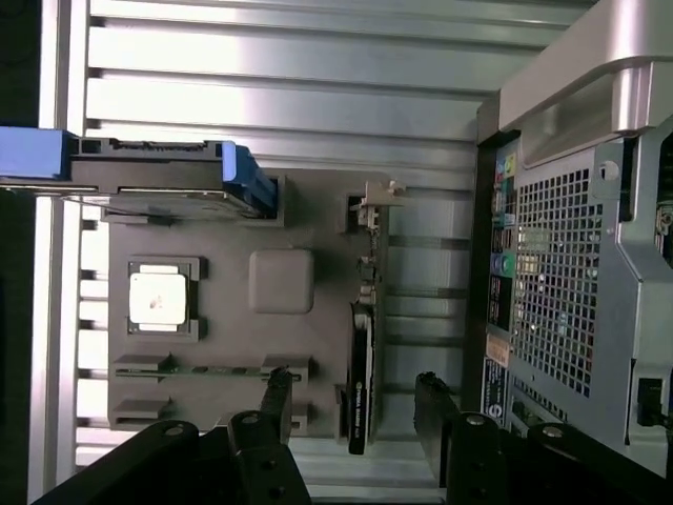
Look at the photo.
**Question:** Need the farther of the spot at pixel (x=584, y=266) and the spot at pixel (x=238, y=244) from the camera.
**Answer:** spot at pixel (x=238, y=244)

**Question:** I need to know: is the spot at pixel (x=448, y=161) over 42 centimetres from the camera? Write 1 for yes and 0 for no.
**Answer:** 0

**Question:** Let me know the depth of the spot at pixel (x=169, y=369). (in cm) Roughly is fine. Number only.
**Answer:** 31

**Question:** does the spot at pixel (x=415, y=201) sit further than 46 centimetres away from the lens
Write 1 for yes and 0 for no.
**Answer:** 0

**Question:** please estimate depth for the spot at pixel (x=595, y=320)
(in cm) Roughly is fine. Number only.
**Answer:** 19

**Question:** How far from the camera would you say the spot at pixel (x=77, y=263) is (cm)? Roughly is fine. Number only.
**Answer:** 33

